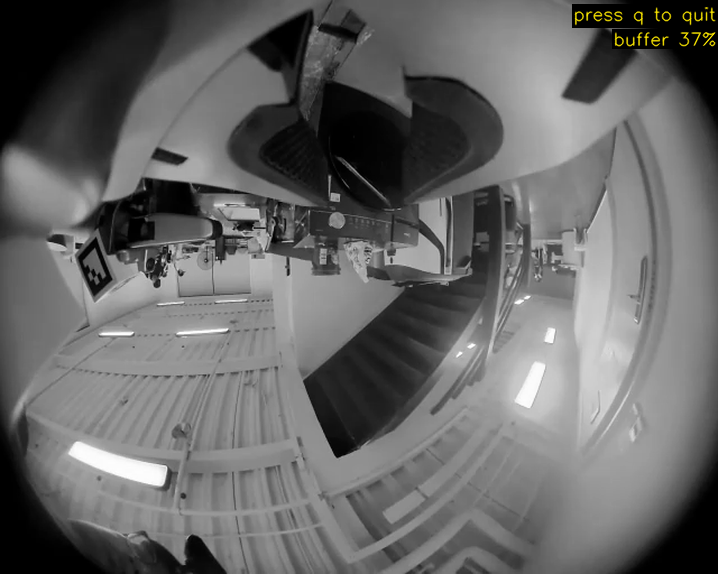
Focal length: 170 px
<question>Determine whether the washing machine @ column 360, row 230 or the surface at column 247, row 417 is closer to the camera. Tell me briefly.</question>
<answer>That's the washing machine @ column 360, row 230.</answer>
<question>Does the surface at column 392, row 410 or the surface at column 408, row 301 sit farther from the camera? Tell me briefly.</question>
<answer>That would be the surface at column 408, row 301.</answer>
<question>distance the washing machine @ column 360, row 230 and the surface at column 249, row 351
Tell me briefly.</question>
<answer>3.35 metres or so.</answer>
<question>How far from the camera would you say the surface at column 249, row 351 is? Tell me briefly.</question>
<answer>It's 2.78 metres away.</answer>
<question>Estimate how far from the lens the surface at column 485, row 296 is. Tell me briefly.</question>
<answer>Around 1.68 metres.</answer>
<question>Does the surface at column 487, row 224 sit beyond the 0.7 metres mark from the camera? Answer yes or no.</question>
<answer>yes</answer>
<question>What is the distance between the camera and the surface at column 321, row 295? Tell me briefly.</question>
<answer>It's about 2.09 metres away.</answer>
